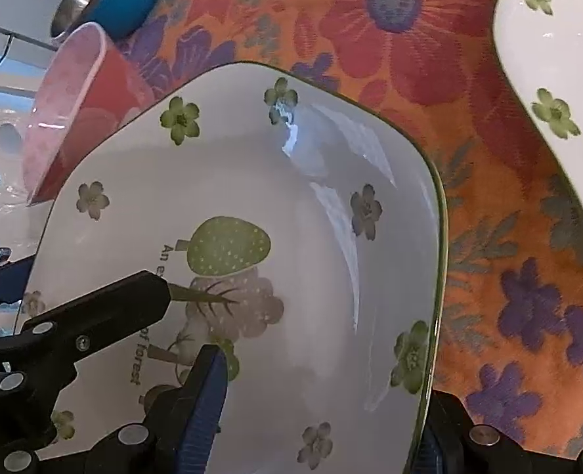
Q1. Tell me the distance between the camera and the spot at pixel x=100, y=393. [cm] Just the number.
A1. 13.4

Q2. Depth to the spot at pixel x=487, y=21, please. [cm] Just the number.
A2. 14.5

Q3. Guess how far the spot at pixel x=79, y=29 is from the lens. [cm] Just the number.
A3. 21.9

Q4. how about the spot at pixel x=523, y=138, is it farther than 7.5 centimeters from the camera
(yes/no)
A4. Yes.

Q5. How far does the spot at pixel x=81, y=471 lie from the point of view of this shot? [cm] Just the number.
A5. 6.4

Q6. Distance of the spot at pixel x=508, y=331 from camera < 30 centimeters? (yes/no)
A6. Yes.

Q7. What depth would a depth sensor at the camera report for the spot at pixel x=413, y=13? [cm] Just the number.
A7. 16.5

